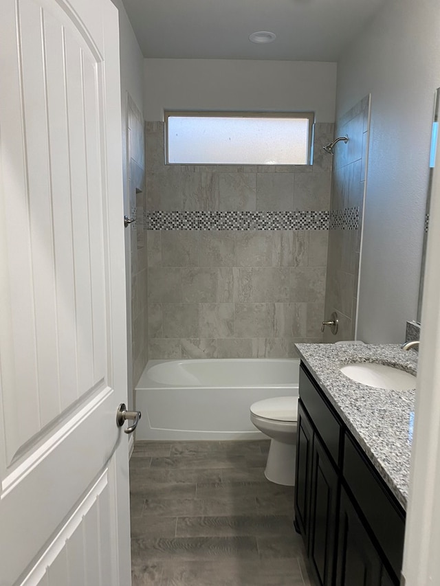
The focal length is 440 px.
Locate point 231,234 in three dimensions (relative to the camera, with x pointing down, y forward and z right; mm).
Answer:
(-490, 3648, 95)

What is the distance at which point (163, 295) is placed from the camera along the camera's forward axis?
3701 mm

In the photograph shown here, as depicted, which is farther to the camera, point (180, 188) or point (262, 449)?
point (180, 188)

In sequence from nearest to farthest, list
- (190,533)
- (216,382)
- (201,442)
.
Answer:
1. (190,533)
2. (201,442)
3. (216,382)

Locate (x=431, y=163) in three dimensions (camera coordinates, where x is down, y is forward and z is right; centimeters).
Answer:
(-57, 192, 93)

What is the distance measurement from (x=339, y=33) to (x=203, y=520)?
10.2 feet

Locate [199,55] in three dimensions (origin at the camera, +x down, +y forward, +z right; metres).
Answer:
(-1.81, 3.32, -0.16)

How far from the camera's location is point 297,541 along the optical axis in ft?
6.87

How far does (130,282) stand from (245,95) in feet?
5.92

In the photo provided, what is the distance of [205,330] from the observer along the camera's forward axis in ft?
12.3

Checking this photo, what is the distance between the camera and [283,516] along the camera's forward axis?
7.48ft

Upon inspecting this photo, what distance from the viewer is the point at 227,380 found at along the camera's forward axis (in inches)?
148

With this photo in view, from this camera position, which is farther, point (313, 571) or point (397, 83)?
point (397, 83)

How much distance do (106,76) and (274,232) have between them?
2.68 metres

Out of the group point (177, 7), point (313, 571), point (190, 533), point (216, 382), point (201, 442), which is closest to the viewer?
point (313, 571)

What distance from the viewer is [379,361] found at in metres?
1.88

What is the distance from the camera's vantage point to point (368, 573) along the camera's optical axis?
3.74 ft

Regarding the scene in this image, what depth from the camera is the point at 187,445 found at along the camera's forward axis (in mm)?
3076

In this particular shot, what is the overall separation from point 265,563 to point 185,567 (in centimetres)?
35

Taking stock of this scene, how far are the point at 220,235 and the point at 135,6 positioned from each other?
5.58 feet

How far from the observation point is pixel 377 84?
257 cm

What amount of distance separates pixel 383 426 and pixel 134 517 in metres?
1.58

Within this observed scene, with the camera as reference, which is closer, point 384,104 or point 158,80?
point 384,104
